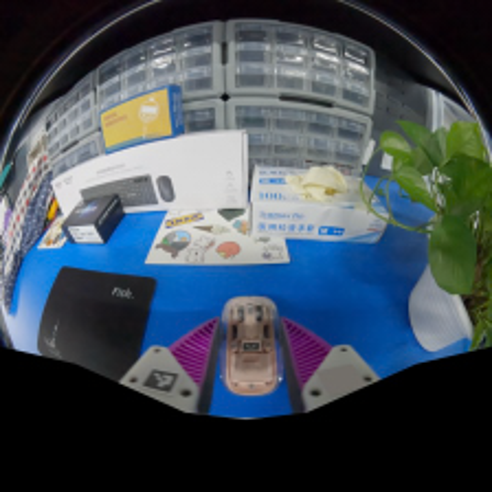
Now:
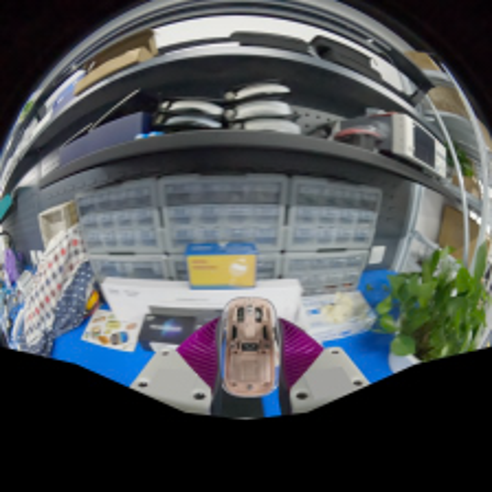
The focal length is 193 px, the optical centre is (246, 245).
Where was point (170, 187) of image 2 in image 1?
[103, 68]
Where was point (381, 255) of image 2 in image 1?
hidden
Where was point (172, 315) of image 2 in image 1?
[97, 196]
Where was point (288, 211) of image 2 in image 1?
[226, 50]
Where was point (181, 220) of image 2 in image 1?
[109, 90]
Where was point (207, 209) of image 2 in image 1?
[132, 71]
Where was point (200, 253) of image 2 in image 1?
[112, 107]
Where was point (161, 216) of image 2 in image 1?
[95, 94]
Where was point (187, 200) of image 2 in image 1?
[116, 71]
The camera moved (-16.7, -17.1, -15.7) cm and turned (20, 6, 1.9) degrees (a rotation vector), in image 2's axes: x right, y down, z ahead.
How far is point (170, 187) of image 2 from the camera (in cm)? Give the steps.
Match in image 1: (103, 68)
Lens distortion: too large to triangulate
Depth by eye ≈ 38.6 cm
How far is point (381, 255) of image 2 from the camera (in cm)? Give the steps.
Match in image 1: hidden, so can't triangulate
Depth by eye ≈ 72.5 cm
